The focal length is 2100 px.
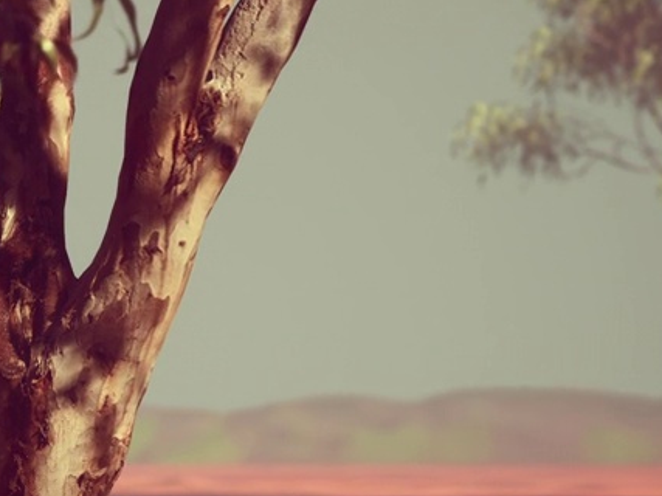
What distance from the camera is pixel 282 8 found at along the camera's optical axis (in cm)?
969

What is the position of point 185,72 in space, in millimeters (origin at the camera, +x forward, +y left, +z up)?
(9478, 656, 790)

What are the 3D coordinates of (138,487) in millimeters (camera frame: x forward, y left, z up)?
(69763, 6405, -7992)

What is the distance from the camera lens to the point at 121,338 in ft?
30.5

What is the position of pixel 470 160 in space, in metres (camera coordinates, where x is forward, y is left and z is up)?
(45.31, -2.95, 1.85)

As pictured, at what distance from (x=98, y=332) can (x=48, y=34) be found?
4.43 ft

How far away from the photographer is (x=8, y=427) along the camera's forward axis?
30.4ft

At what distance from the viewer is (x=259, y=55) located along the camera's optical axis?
31.7 feet

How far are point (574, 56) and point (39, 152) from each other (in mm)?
35741

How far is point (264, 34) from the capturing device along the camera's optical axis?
968 centimetres

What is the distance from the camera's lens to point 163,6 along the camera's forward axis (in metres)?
9.71

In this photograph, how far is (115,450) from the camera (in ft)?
30.9

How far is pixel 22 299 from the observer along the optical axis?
941 centimetres

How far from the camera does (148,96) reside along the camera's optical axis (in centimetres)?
945
